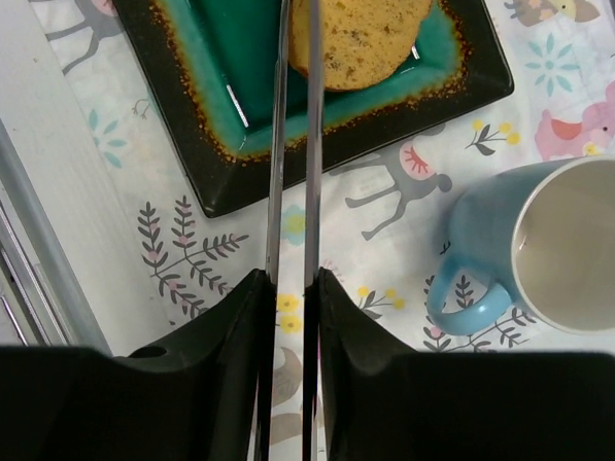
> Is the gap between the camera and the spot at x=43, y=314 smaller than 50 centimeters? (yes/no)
Yes.
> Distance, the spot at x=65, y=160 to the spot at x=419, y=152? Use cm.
23.3 centimeters.
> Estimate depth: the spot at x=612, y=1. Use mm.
268 millimeters.
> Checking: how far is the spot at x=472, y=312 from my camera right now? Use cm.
18.6 centimeters.
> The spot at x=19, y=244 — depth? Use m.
0.267 meters.
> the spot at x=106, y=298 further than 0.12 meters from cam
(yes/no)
Yes.
